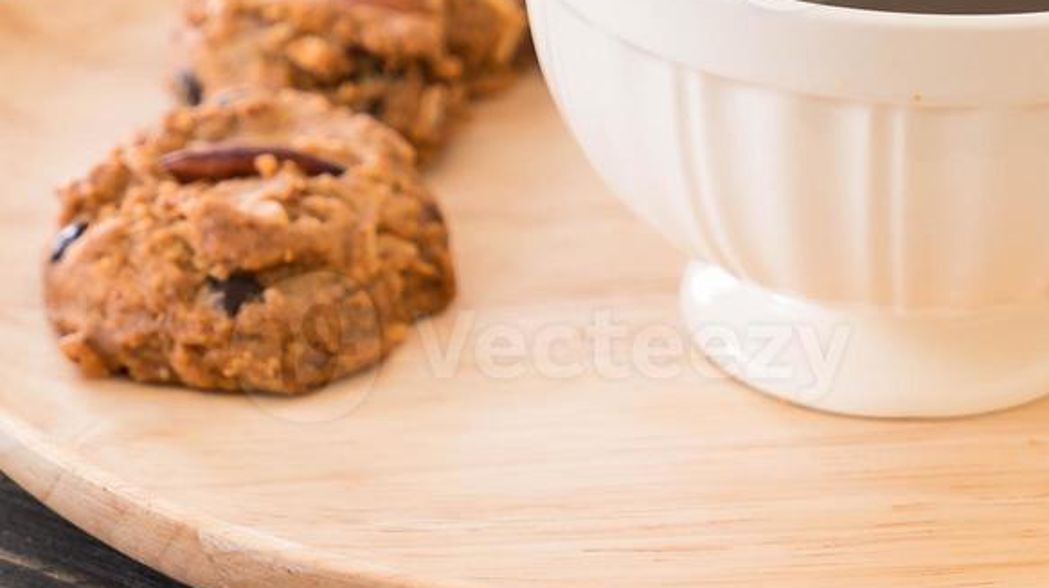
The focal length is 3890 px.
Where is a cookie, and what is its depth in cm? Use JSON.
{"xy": [245, 247], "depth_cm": 44.6}
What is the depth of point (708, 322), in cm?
45.3
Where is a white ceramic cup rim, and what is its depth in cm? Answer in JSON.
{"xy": [922, 40], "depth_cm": 40.7}
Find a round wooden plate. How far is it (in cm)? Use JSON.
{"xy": [691, 464], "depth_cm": 43.4}
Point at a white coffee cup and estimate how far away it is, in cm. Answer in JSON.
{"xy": [923, 114], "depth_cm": 41.2}
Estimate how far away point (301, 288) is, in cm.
44.6
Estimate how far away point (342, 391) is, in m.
0.447
